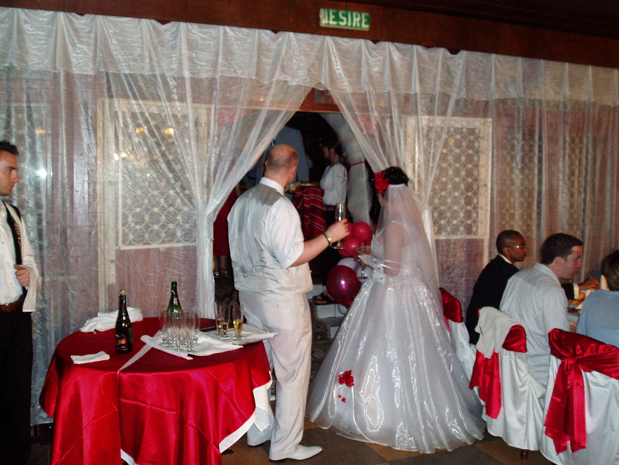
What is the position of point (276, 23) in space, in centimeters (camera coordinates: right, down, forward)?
(-24, -153, 371)

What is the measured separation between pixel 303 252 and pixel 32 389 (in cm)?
217

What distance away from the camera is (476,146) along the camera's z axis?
4.38 meters

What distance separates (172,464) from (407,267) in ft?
6.28

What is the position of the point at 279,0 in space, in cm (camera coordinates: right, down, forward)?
(-22, -170, 370)

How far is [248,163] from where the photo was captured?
3.64 metres

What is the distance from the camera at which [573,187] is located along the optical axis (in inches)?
184

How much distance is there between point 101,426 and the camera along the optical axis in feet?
6.75

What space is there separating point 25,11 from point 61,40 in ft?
0.87

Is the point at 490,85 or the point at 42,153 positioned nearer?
the point at 42,153

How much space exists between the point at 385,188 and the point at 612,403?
181 cm

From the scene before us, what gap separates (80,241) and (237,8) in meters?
1.97

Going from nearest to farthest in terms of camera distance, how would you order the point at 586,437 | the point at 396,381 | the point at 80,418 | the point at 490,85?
the point at 80,418
the point at 586,437
the point at 396,381
the point at 490,85

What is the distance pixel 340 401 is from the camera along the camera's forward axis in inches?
129

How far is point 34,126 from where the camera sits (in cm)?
331

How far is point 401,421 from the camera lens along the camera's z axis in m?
3.08

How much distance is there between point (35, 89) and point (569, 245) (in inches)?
136

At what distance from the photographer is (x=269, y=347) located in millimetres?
3008

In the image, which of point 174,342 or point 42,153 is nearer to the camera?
point 174,342

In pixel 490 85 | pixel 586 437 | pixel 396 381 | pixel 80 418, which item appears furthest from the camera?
pixel 490 85

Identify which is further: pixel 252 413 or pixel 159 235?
pixel 159 235

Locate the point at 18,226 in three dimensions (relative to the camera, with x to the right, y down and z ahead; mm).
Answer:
(-1600, -32, 2777)

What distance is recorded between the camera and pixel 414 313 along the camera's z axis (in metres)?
3.31
